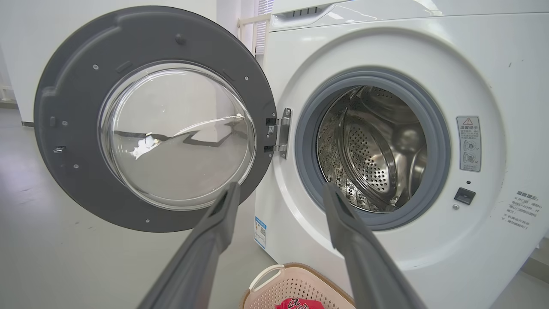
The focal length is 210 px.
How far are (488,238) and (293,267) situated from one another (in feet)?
1.344

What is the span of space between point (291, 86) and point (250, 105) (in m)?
0.122

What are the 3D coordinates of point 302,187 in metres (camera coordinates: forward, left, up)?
(0.567, -0.081, -0.092)

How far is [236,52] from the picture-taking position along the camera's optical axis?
1.366 feet

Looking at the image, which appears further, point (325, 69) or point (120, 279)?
point (120, 279)

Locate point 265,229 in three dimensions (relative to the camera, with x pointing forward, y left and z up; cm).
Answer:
(70.4, 2.3, -25.8)

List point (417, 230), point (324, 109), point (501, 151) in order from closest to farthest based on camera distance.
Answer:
point (501, 151) < point (417, 230) < point (324, 109)

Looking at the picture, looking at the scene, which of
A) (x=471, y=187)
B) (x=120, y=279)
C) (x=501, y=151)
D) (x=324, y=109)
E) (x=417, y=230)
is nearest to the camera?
(x=501, y=151)

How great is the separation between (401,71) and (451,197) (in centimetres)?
21.6

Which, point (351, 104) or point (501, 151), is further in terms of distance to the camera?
point (351, 104)

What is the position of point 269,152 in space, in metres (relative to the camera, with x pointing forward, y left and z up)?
(0.551, 0.007, 0.001)

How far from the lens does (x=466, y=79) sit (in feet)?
0.901

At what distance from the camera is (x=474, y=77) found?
267 mm

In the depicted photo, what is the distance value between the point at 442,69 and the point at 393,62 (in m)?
0.073

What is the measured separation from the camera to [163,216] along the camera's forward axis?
0.458 metres

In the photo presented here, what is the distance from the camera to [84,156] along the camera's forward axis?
1.137 feet

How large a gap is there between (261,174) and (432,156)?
371 millimetres

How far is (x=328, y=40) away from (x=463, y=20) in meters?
0.211

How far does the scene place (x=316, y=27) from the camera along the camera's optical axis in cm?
42.7

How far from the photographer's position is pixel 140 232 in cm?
77.9

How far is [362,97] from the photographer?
65.4 cm

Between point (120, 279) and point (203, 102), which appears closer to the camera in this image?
point (203, 102)

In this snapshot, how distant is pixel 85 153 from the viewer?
1.133ft
